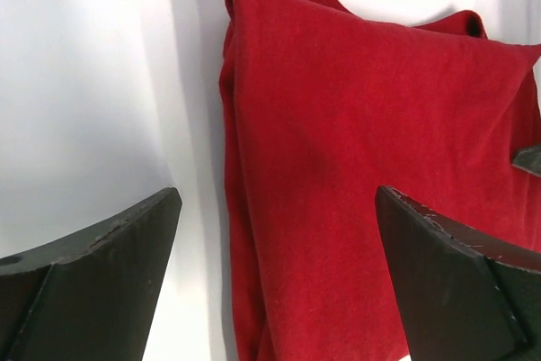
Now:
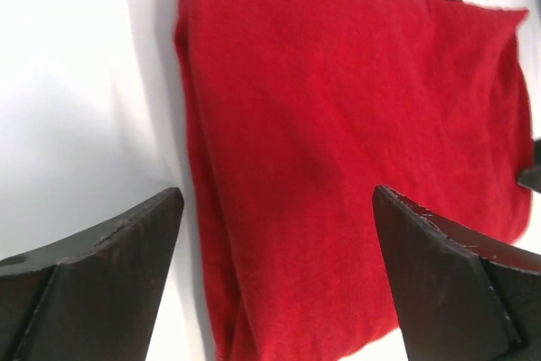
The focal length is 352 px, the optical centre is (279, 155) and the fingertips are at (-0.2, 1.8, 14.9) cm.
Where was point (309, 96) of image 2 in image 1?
[339, 136]
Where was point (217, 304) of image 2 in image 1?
[244, 324]
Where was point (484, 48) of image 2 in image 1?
[506, 84]
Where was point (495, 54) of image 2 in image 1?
[515, 90]
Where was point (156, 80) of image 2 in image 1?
[200, 117]
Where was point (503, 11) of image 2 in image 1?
[524, 47]
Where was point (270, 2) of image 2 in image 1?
[308, 49]
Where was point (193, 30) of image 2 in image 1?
[238, 76]
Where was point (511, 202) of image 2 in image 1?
[526, 235]
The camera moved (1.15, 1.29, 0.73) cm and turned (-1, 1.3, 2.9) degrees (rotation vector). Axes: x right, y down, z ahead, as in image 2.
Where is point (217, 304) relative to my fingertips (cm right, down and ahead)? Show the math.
In image 1: (244, 324)
Lens distortion: small
With the camera's turn undone = (244, 324) rotated by (1, -1.3, -2.9) degrees = (245, 319)
Shift in x = 245 - 217 = 28 px
Pixels from centre = 245 - 279 = -34 px
Depth = (focal length · move right - pixels from centre · move ahead) / shift = (352 · 1.15 - (-34) · 0.73) / 28 = (404.8 - (-24.82)) / 28 = 429.62 / 28 = 15.3 cm
Right of the camera = (x - centre x) · depth / focal length = (217 - 279) · 15.3 / 352 = -2.7 cm
Down from the camera = (y - centre y) · depth / focal length = (304 - 155) · 15.3 / 352 = 6.5 cm
From the fingertips = (right, down, depth) - fingertips = (-2.7, 6.5, 15.3) - (-0.2, 1.8, 14.9) = (-2.5, 4.7, 0.4) cm
Between the fingers? no
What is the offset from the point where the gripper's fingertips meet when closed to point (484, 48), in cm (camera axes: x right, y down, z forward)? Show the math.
In image 1: (506, 84)
Lens distortion: small
With the camera's turn undone = (506, 84) rotated by (1, -1.3, -2.9) degrees = (492, 68)
Shift in y = 68 - 48 = 20 px
Pixels from centre = 68 - 155 = -87 px
Depth = (focal length · move down - pixels from centre · move ahead) / shift = (352 · 1.29 - (-87) · 0.73) / 20 = (454.08 - (-63.51)) / 20 = 517.59 / 20 = 25.9 cm
Right of the camera ≈ 15.3 cm
Down from the camera ≈ -7.9 cm
From the fingertips = (right, down, depth) - fingertips = (15.3, -7.9, 25.9) - (-0.2, 1.8, 14.9) = (15.5, -9.7, 11.0) cm
Between the fingers? no
